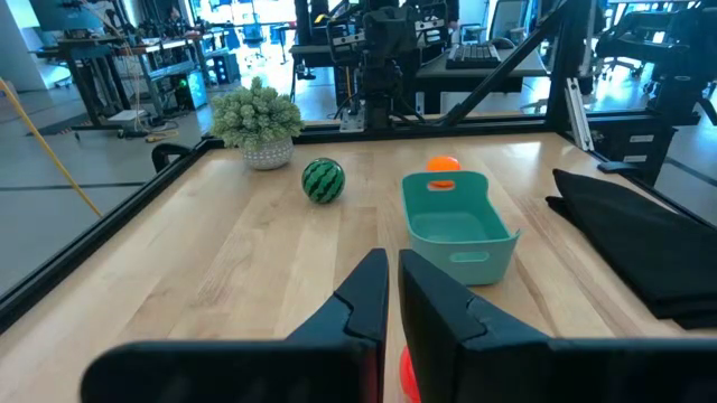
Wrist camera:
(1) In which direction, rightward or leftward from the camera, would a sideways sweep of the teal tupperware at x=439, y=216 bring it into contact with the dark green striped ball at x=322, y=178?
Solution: leftward
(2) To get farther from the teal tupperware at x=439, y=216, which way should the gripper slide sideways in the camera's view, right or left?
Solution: left
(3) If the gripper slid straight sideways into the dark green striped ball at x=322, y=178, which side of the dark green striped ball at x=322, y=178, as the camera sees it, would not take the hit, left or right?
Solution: left
